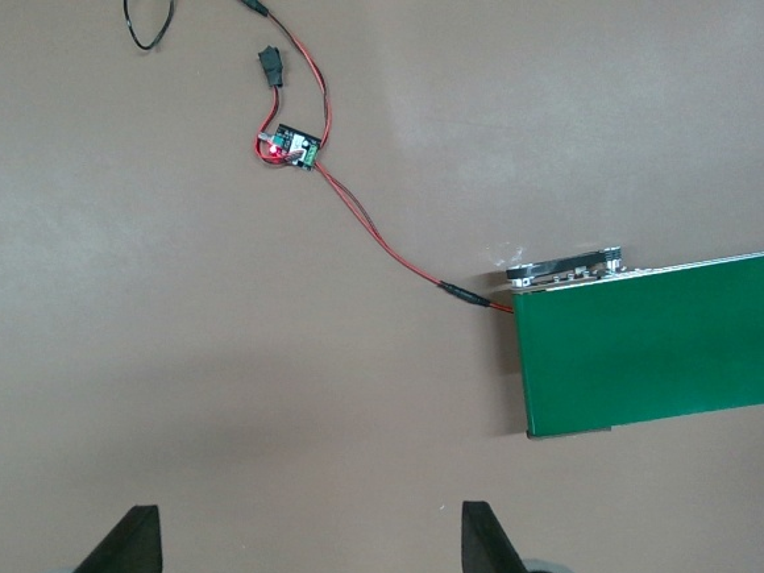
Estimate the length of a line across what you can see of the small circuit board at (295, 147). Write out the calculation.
Physical size ~ 5.1 cm
Edge pixels: (273, 138), (317, 156)
Size in pixels = sqrt((317 - 273)**2 + (156 - 138)**2) = 48 px
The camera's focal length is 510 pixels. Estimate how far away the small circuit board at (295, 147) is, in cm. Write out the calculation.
Depth = focal length * physical size / size in pixels = 510 * 5.1 / 48 = 54.2 cm
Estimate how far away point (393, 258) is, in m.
0.568
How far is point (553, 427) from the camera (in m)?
0.515
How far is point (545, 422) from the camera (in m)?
0.516
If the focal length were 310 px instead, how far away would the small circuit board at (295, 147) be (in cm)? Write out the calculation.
Depth = focal length * physical size / size in pixels = 310 * 5.1 / 48 = 32.9 cm
